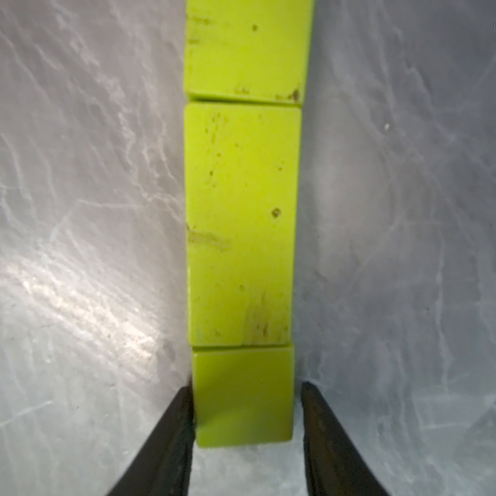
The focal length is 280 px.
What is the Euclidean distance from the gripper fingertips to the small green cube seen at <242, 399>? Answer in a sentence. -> From the end effector fingertips to the small green cube seen at <242, 399> it is 1.4 centimeters.
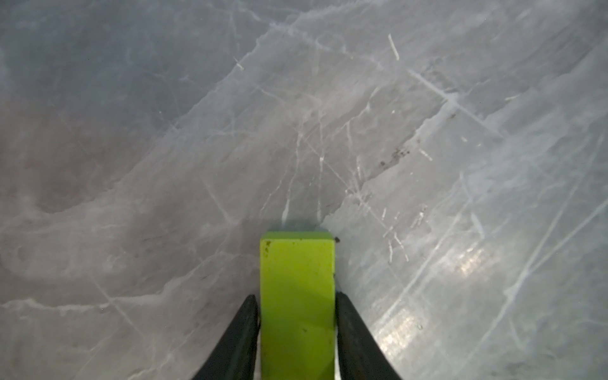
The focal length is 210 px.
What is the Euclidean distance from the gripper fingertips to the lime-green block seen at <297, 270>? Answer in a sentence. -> From the end effector fingertips to the lime-green block seen at <297, 270> it is 2.1 centimeters.
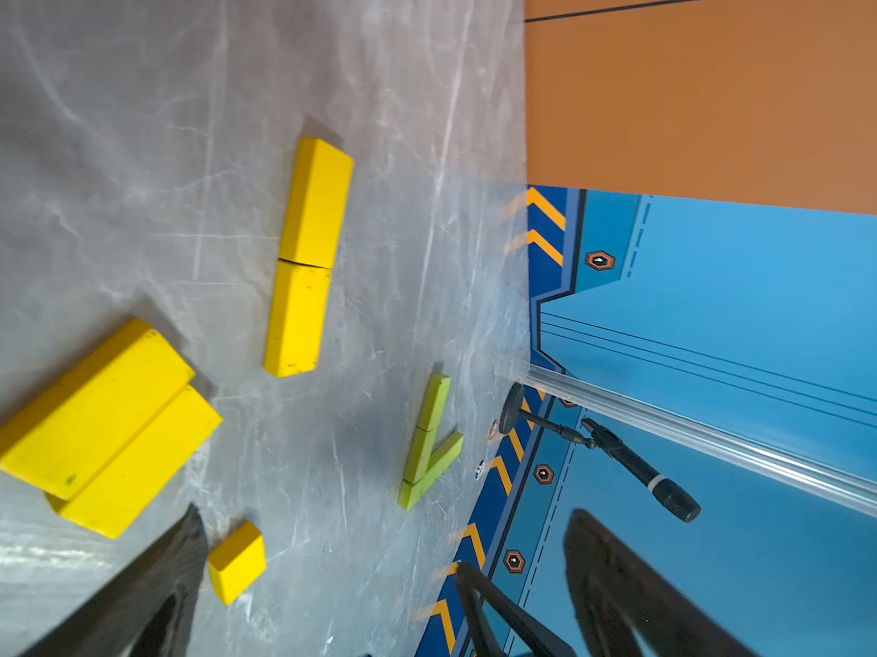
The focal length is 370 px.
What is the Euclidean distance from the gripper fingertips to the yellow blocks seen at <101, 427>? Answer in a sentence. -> From the end effector fingertips to the yellow blocks seen at <101, 427> it is 11.6 centimeters.
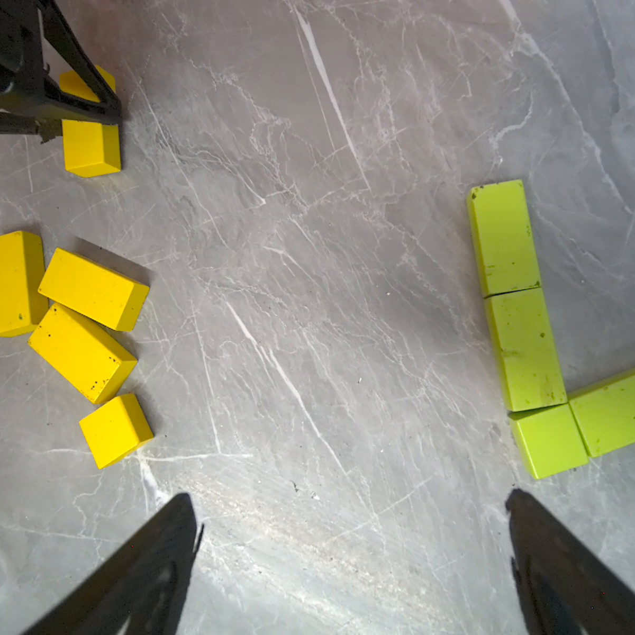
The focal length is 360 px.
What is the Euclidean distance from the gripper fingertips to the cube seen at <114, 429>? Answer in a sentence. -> From the end effector fingertips to the cube seen at <114, 429> it is 18.8 centimeters.
